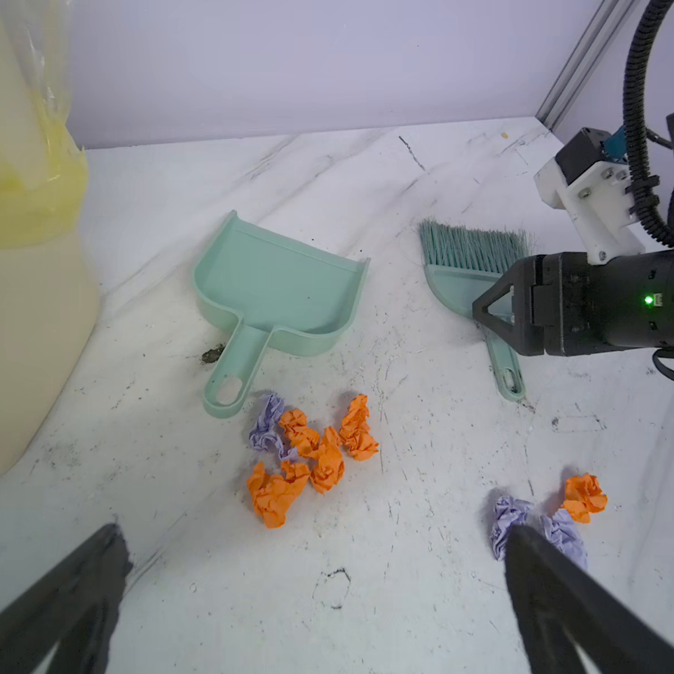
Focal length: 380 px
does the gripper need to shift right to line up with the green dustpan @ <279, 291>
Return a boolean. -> False
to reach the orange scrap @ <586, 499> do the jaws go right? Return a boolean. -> True
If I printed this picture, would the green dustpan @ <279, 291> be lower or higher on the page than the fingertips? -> Higher
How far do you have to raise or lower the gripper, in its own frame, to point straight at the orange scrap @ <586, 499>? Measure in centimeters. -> 14.1 cm down
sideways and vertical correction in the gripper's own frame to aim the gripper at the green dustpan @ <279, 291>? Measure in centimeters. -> 3.3 cm left / 3.8 cm down
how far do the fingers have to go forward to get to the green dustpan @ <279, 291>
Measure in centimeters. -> 26.7 cm
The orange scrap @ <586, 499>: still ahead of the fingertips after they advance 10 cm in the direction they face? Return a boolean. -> True
